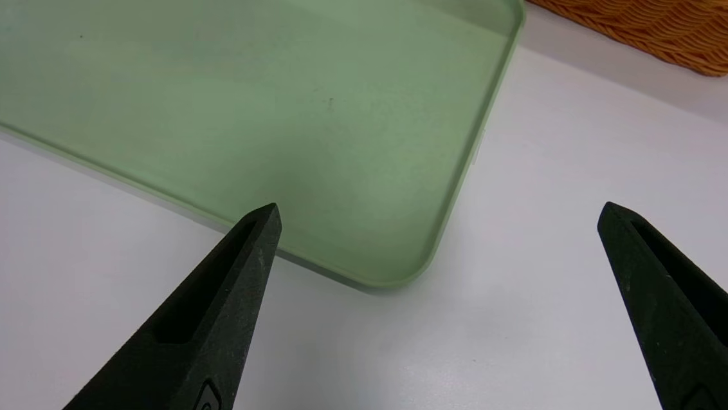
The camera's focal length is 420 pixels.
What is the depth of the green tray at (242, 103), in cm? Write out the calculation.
True size ≈ 29.6 cm
Edge pixels: (37, 143), (477, 143)
Size in pixels = 477 - 37 = 440 px
Distance = focal length · true size / size in pixels = 420 · 29.6 / 440 = 28.3 cm
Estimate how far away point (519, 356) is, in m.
0.27
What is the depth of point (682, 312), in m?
0.08
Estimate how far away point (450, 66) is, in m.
0.32
